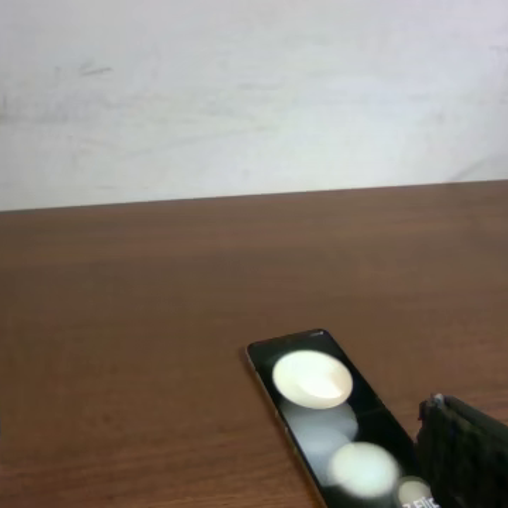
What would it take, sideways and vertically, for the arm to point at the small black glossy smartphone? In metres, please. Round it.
right 0.08 m; down 0.16 m
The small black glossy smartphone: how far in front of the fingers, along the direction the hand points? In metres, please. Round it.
approximately 0.14 m
